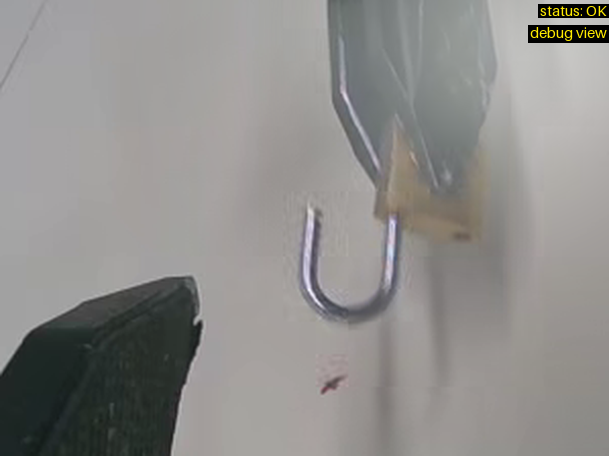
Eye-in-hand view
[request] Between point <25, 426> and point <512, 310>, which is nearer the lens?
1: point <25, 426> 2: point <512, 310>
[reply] 1
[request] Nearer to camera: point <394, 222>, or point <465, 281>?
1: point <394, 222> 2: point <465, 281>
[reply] 1
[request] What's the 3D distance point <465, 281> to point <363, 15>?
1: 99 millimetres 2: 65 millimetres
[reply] 2
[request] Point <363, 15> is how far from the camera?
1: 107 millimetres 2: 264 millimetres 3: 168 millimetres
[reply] 3
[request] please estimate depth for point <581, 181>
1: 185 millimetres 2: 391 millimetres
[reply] 1
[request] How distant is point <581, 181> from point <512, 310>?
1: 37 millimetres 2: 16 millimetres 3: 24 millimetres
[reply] 1
